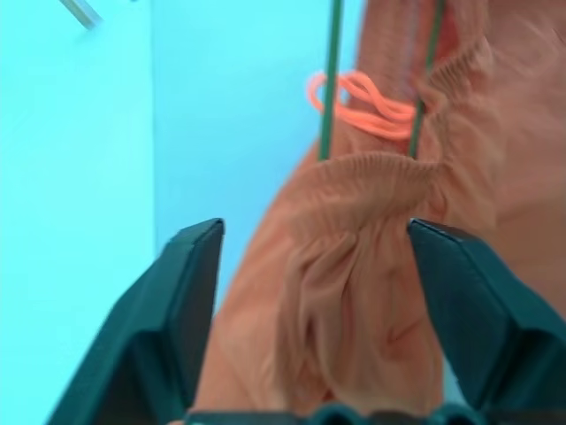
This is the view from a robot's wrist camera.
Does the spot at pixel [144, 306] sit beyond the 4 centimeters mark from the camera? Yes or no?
Yes.
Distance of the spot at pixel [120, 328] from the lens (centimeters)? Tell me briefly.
Measured from the camera, the spot at pixel [120, 328] is 6.3 centimeters away.
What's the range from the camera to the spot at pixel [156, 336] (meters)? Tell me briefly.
The depth of the spot at pixel [156, 336] is 0.062 meters.
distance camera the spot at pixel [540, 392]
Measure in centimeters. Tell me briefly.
The distance from the camera to the spot at pixel [540, 392] is 6.3 centimeters.
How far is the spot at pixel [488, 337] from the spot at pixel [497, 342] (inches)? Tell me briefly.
distance from the spot at pixel [488, 337] to the spot at pixel [497, 342] is roughly 0.1 inches
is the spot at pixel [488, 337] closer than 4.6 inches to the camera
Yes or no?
Yes.
